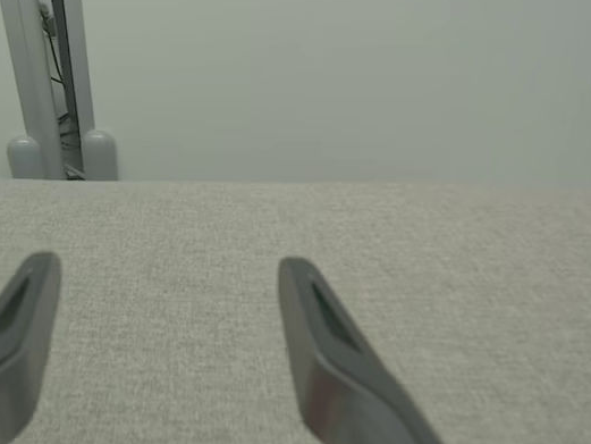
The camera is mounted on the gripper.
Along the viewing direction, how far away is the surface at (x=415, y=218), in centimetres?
Somewhere near 29cm.
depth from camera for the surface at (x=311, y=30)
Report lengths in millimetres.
Depth: 579mm.
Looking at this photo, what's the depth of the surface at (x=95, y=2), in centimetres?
About 53cm.
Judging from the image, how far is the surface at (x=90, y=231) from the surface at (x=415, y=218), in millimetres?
About 158mm apart.
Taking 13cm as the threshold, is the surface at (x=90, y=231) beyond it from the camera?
yes
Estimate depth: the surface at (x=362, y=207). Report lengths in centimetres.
About 29cm from the camera.
